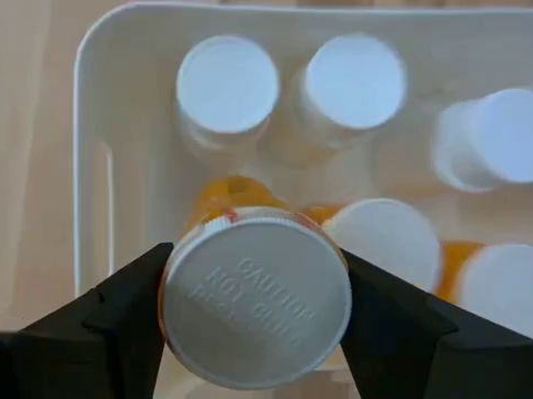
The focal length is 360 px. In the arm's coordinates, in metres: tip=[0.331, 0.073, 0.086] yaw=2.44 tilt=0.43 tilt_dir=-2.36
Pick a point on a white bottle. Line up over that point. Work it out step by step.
White bottle: pixel (348, 90)
Going straight down, the gripper lands at: (254, 265)
Offset right in the picture ≈ 0.038 m
Offset up in the picture ≈ 0.064 m
Picture right, in the arm's axes = (cos(yaw), sin(yaw)) = (cos(2.44), sin(2.44)) = (-0.764, 0.645)
Picture up, in the arm's axes = (-sin(yaw), cos(yaw)) = (-0.645, -0.764)
Move = offset right · picture right + offset up · picture up = 0.038 · (-0.764, 0.645) + 0.064 · (-0.645, -0.764) = (-0.070, -0.024) m
New position = tip + move = (0.331, 0.073) + (-0.070, -0.024) = (0.261, 0.049) m
Distance to move = √((-0.070)² + (-0.024)²) = 0.074 m
Lined up before the move (within 0.02 m)? 0.074 ≥ 0.02, so no
